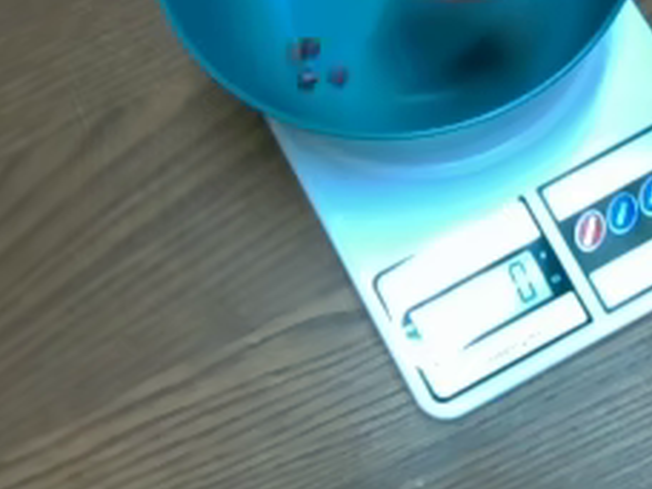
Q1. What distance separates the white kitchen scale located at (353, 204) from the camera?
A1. I'd say 36.6 cm.

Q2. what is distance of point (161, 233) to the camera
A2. About 40.4 cm from the camera.

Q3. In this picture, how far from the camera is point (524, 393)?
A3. About 35.9 cm.

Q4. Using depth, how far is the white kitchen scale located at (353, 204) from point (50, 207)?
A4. It's about 13.8 cm.

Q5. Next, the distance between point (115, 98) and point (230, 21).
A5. ~9.6 cm

